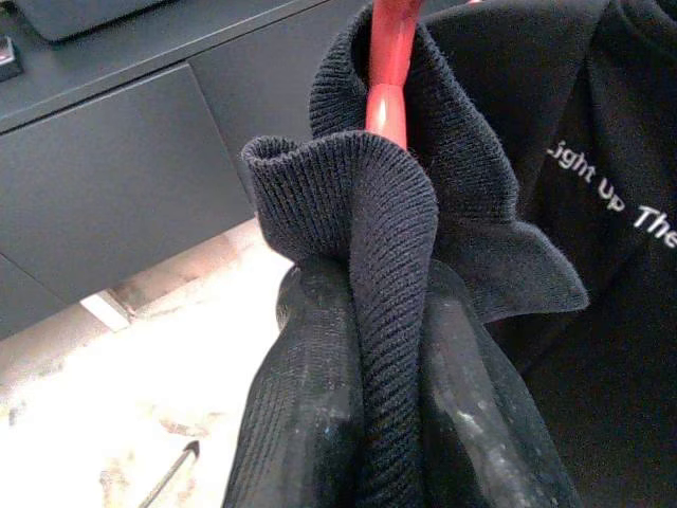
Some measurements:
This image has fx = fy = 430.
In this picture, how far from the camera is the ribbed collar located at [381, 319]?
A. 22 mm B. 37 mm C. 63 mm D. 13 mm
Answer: C
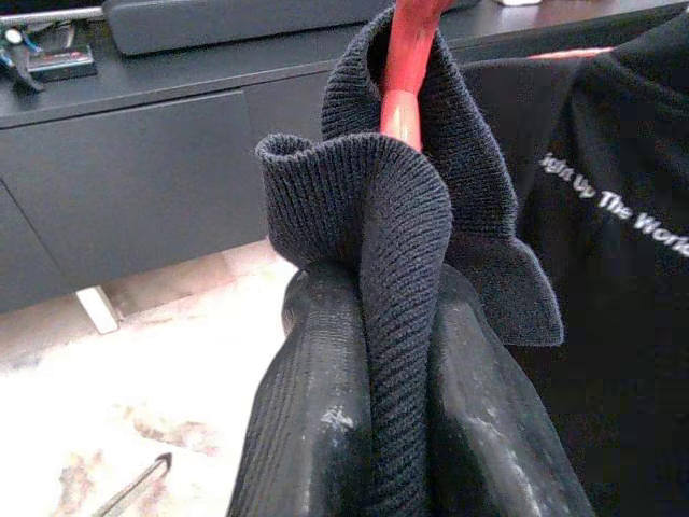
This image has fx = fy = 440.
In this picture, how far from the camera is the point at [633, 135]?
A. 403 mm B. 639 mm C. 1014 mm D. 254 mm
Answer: D
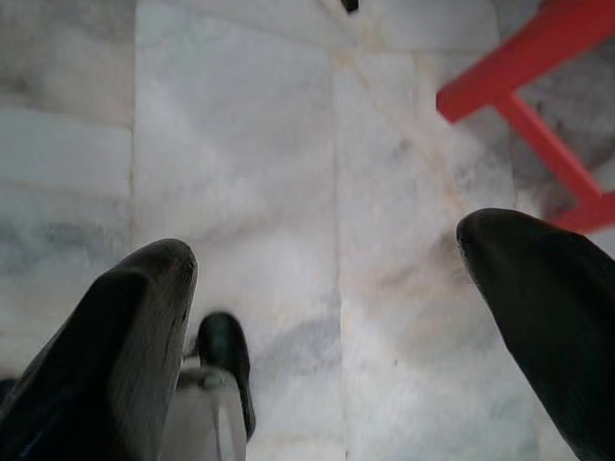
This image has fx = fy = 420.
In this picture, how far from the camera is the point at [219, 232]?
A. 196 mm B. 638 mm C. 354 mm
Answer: B
